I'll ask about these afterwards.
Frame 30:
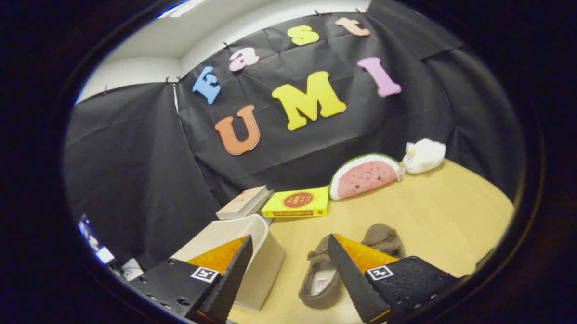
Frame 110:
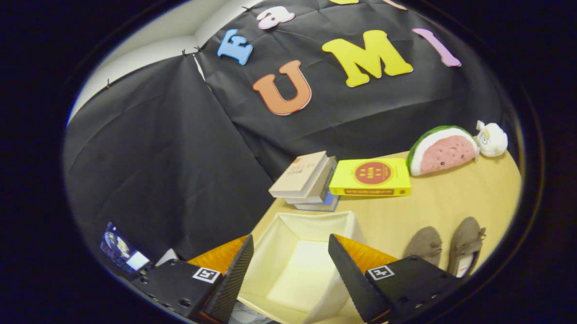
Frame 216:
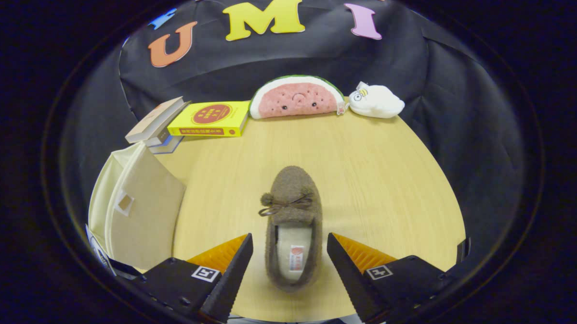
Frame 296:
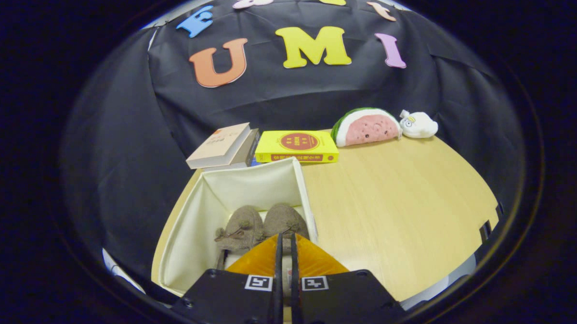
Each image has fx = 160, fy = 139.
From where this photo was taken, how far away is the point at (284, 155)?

0.47 m

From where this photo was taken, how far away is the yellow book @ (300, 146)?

0.50 m

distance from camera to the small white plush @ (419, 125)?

0.48 m

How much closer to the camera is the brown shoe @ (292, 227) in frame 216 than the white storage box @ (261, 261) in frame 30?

0.07 m

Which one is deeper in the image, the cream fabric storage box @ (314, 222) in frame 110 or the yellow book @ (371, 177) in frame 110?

the yellow book

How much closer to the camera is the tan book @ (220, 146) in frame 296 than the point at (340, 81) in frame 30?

0.28 m

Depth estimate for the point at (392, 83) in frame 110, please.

0.50 m

